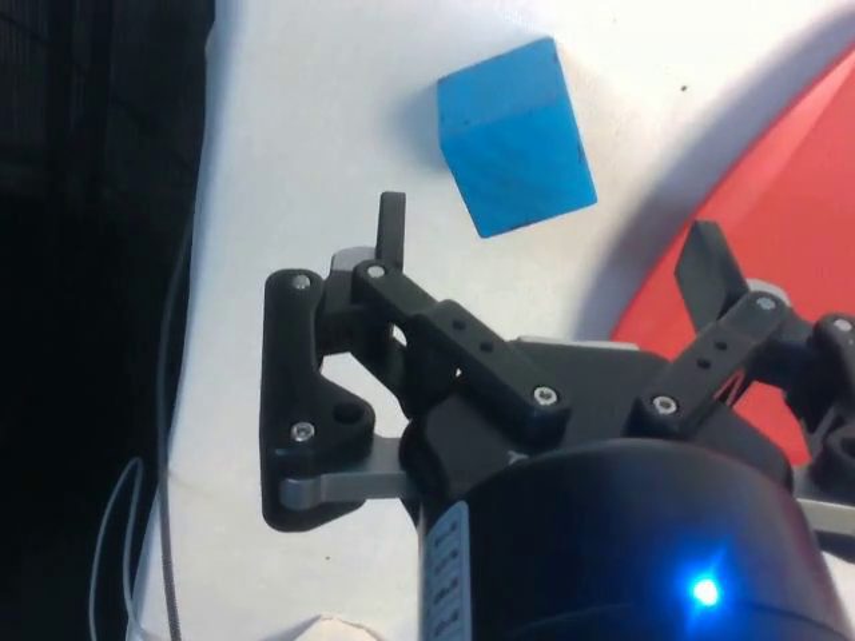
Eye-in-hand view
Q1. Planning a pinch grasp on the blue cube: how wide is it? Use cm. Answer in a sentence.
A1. It's about 5.0 centimeters across.

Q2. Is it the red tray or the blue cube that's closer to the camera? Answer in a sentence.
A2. The blue cube is closer.

